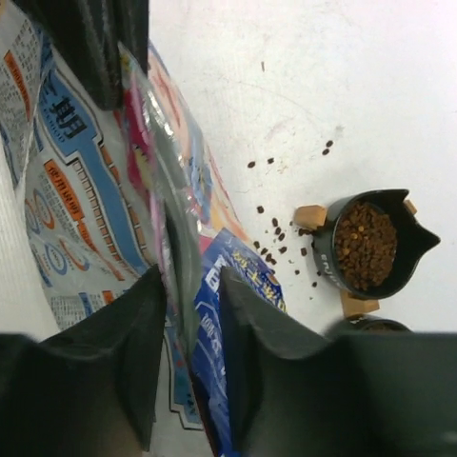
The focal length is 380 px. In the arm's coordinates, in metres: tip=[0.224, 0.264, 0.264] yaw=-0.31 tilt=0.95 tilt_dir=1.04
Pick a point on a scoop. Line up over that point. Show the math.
Scoop: pixel (415, 240)
Where the gripper would land: (122, 256)
Offset right in the picture ≈ 0.340 m
Offset up in the picture ≈ 0.018 m
Picture right, in the arm's axes = (cos(yaw), sin(yaw)) = (cos(-0.31), sin(-0.31)) = (0.952, -0.305)
Picture up, in the arm's axes = (-sin(yaw), cos(yaw)) = (0.305, 0.952)
Move = offset right * picture right + offset up * picture up = 0.340 * (0.952, -0.305) + 0.018 * (0.305, 0.952) = (0.329, -0.087) m
New position = tip + move = (0.224, 0.264) + (0.329, -0.087) = (0.553, 0.177) m
Distance to move = sqrt(0.329^2 + (-0.087)^2) = 0.340 m
Lined up to begin with (within 0.02 m)? 0.340 >= 0.02, so no
